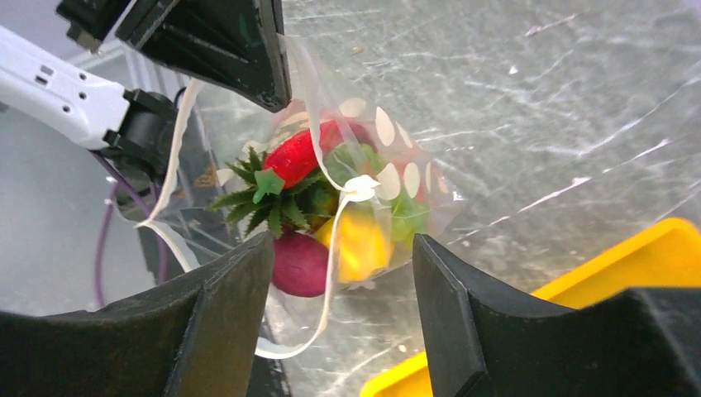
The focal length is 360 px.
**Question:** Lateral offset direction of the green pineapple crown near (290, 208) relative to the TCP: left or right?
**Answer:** Left

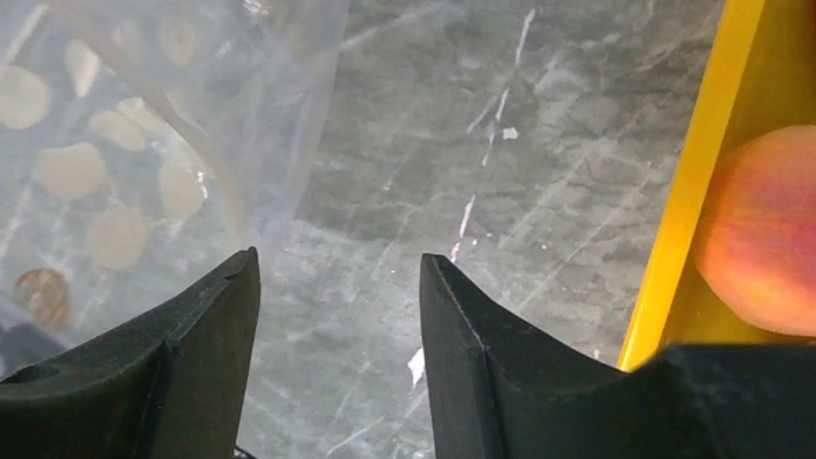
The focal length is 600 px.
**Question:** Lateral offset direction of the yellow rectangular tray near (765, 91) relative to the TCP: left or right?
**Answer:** Right

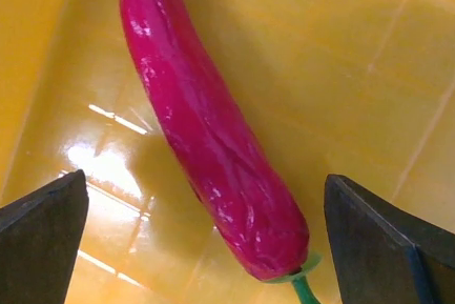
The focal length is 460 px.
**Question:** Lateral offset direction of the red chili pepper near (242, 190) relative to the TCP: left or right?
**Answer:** Right

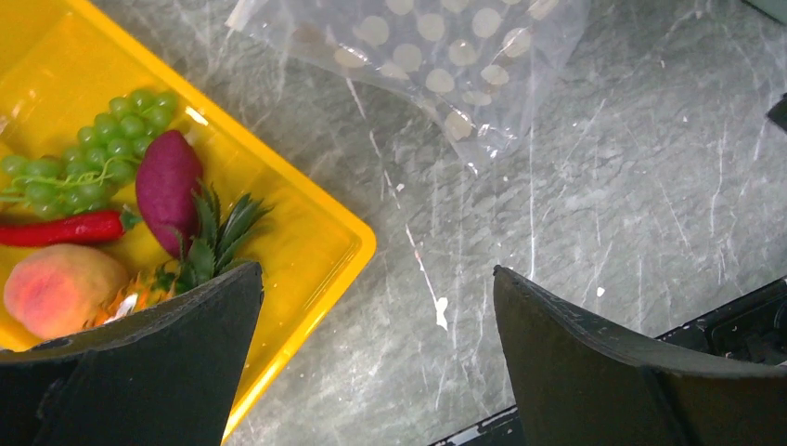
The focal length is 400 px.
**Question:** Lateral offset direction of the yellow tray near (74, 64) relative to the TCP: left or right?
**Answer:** Left

